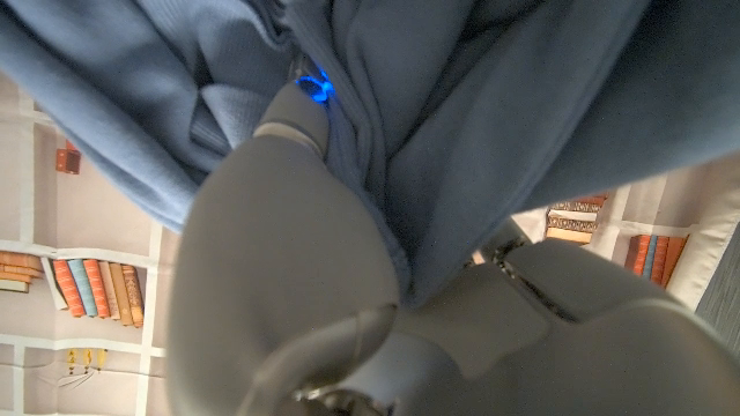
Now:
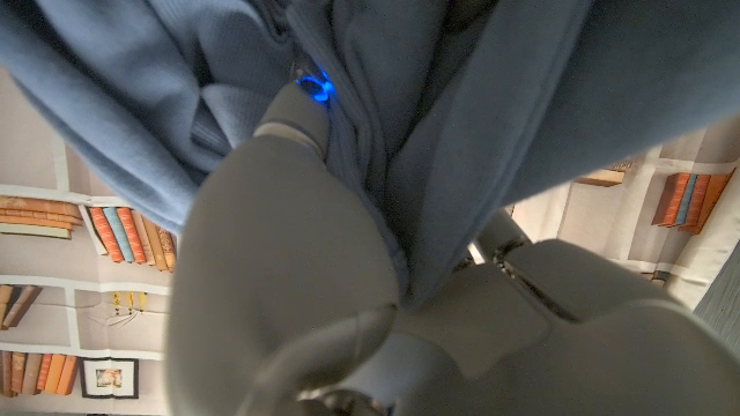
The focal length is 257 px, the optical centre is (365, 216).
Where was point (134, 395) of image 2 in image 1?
out of view
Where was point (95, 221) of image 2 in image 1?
[57, 274]
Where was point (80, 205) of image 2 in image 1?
[43, 257]
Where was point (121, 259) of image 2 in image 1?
[83, 313]
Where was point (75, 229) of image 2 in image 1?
[34, 282]
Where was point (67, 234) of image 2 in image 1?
[25, 287]
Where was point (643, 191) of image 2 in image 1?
[610, 250]
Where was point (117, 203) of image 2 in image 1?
[84, 255]
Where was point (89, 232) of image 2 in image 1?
[49, 286]
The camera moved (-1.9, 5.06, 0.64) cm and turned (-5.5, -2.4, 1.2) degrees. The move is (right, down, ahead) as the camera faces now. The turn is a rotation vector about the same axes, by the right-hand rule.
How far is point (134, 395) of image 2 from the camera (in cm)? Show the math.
Same point in image 1: out of view, so can't triangulate
Depth ≈ 55.9 cm
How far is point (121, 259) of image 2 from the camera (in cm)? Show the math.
Same point in image 1: (83, 313)
Lens distortion: small, but non-square pixels can throw off triangulation
Depth ≈ 49.9 cm
